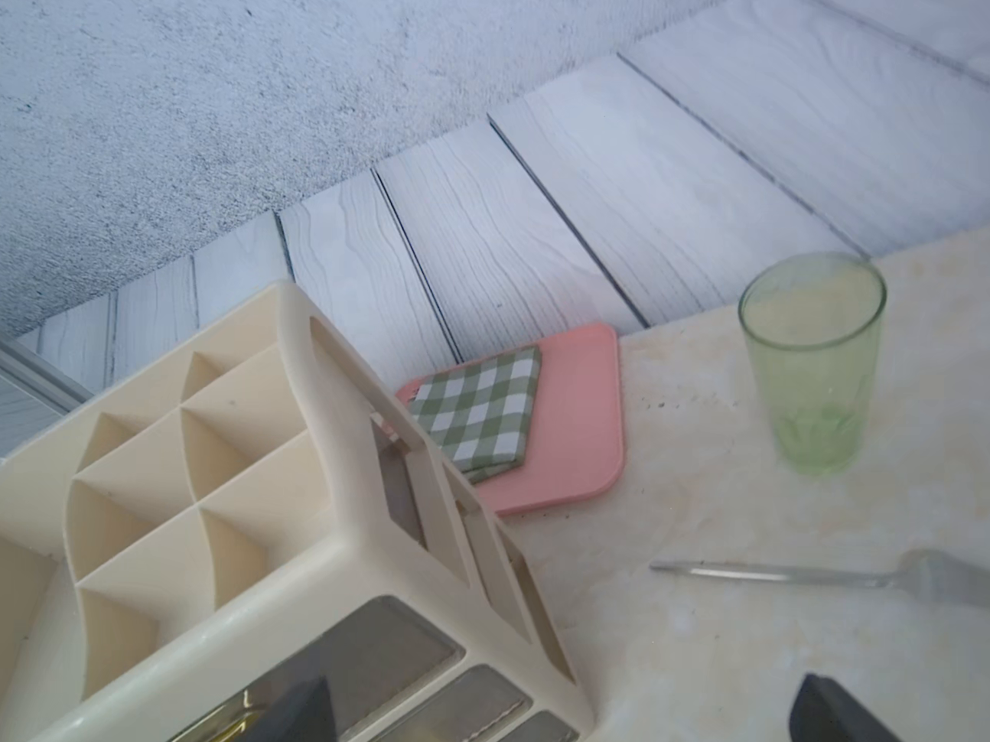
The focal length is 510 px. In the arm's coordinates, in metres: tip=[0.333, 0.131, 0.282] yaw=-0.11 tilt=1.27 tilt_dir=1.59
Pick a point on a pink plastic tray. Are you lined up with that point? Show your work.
Pink plastic tray: pixel (581, 418)
Going straight down, the gripper lands: below the image
Gap right in the image ≈ -0.090 m
Gap up in the image ≈ 0.301 m
Image right, in the arm's axes = (cos(yaw), sin(yaw)) = (cos(-0.11), sin(-0.11)) = (0.994, -0.110)
Image up, in the arm's axes = (-sin(yaw), cos(yaw)) = (0.110, 0.994)
Move = gap right × image right + gap up × image up = -0.090 × (0.994, -0.110) + 0.301 × (0.110, 0.994) = (-0.056, 0.309) m
Goal = tip + move = (0.333, 0.131) + (-0.056, 0.309) = (0.277, 0.440) m
Length of the move = √((-0.056)² + 0.309²) = 0.314 m
Lined up (within 0.02 m)? 0.314 ≥ 0.02, so no
